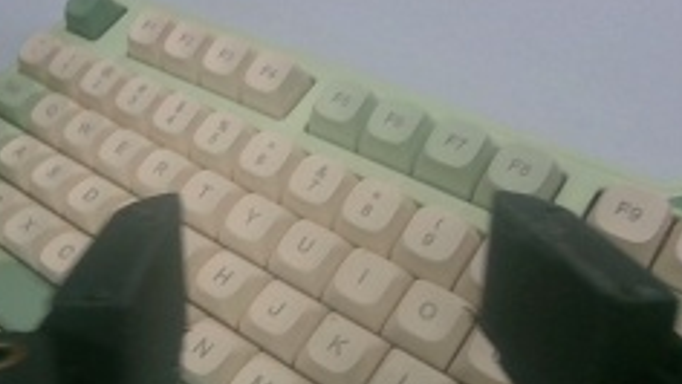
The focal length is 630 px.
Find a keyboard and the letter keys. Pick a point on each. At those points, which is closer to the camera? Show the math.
Keyboard: at (258, 171), depth ≈ 18.5 cm
Letter keys: at (330, 333), depth ≈ 15.5 cm
Depths: 15.5 < 18.5
Closer: letter keys
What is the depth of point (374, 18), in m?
0.270
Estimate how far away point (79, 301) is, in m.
0.076
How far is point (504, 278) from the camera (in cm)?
9.5
